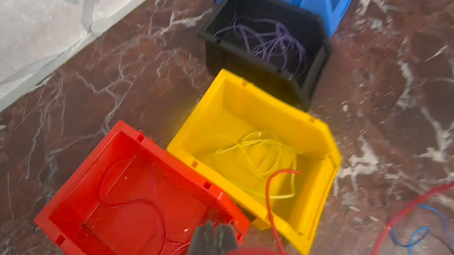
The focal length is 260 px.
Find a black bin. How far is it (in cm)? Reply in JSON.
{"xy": [247, 8], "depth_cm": 42.5}
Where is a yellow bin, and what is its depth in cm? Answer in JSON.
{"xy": [244, 136], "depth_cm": 36.9}
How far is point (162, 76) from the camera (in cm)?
41.8
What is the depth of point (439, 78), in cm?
42.2
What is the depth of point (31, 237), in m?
0.31
